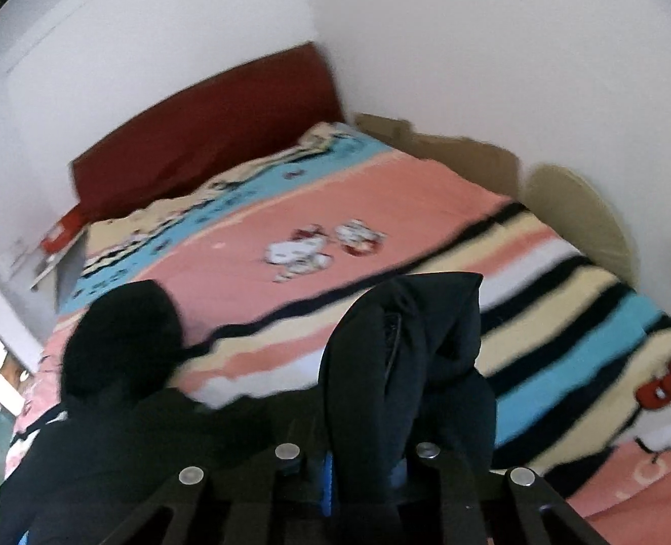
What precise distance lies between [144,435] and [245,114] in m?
1.44

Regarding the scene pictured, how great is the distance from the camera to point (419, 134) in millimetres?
881

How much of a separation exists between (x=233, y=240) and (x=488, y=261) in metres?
0.66

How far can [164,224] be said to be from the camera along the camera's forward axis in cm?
118.1

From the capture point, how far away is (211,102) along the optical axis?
128.9cm

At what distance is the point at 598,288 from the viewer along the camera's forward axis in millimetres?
301

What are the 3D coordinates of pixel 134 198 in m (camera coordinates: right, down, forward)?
(-1.041, -0.416, 1.353)

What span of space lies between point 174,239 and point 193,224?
0.283 feet

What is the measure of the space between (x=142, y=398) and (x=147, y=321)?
0.514 feet

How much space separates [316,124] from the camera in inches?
57.77

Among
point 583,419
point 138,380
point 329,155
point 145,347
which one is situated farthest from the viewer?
point 329,155

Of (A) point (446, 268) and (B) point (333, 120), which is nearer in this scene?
(A) point (446, 268)

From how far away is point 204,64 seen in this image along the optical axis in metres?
1.26

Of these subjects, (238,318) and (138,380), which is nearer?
(138,380)

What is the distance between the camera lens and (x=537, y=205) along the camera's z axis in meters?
0.51

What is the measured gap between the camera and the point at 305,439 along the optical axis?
86mm

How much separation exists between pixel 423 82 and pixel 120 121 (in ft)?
4.98

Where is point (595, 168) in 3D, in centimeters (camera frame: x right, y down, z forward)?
(41.2, -18.7, 35.4)

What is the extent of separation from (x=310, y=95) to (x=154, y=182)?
0.89 meters

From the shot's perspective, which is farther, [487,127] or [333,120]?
[333,120]

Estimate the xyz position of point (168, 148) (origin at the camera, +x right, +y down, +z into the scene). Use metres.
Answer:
(-0.834, -0.642, 1.315)

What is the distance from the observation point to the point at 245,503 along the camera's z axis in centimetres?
5.6

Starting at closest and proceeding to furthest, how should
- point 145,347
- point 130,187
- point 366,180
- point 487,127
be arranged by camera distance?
point 145,347
point 487,127
point 366,180
point 130,187
